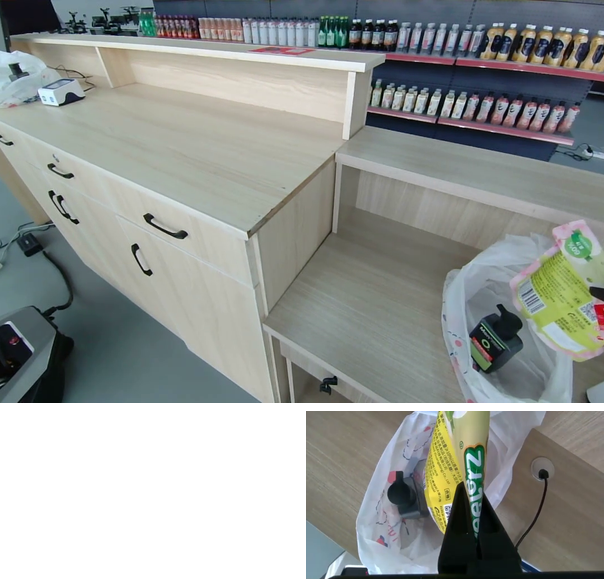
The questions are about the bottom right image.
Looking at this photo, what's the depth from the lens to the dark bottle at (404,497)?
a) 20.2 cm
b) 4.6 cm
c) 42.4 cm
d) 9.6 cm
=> a
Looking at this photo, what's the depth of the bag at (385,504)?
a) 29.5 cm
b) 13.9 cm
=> a
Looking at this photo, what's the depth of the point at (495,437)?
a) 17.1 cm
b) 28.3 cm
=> b
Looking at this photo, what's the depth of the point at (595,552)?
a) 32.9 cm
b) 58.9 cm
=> a
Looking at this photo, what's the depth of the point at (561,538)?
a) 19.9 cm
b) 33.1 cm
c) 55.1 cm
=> b
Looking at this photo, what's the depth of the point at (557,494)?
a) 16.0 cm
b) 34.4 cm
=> b
